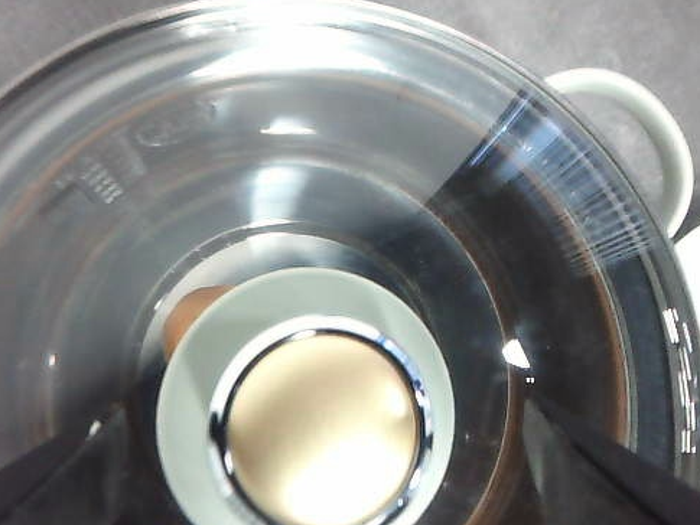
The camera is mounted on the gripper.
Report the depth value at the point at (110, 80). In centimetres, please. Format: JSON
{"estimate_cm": 18.4}
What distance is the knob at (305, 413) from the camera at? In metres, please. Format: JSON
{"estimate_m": 0.132}
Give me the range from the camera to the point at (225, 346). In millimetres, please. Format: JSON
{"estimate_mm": 147}
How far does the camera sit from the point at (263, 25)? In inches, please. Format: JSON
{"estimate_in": 7.7}
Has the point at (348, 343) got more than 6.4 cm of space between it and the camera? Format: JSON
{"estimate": true}
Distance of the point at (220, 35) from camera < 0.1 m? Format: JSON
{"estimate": false}
